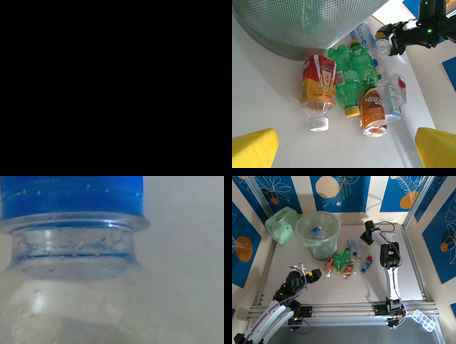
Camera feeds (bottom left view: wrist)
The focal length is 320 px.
the spot at <177, 283> depth (from camera):
9.4 centimetres
Euclidean distance the spot at <184, 255> to the spot at <168, 218>:
1.1 centimetres
the spot at <216, 226> depth (from camera):
9.1 centimetres
the spot at <120, 216> depth (from camera):
7.6 centimetres
